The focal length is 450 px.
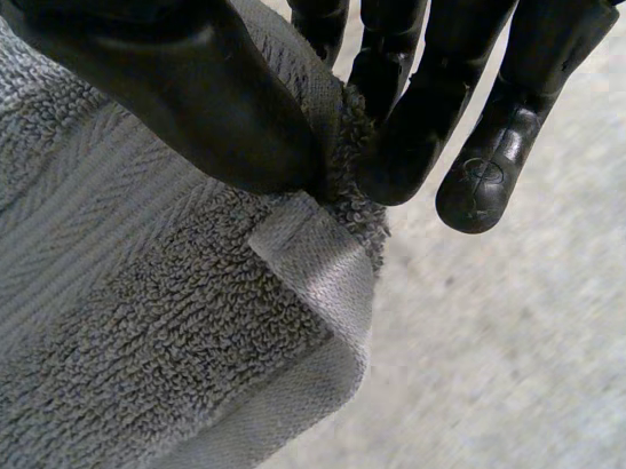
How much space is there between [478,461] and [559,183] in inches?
15.02

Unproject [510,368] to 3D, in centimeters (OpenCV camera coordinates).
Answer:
(25.5, 17.3, 56.8)

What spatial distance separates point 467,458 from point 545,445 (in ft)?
0.34

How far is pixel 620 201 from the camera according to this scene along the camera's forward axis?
601 millimetres

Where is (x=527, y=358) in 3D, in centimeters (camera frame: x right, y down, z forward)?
(27.7, 16.1, 57.1)

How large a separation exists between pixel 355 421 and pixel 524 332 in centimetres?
24.7

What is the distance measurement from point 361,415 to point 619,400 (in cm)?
33.9

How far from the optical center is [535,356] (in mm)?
572

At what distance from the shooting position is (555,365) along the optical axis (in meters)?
0.57

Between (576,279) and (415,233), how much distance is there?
0.737ft

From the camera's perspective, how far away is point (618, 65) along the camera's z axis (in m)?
0.62

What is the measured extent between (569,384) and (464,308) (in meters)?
0.17

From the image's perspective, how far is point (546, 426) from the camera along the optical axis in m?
0.56

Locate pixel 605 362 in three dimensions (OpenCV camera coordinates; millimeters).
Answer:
(385, 168, 574)

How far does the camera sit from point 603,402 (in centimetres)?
56.6

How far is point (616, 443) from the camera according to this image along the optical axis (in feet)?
1.84

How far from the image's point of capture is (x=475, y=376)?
0.57 meters

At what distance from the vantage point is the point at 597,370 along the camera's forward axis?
0.57m
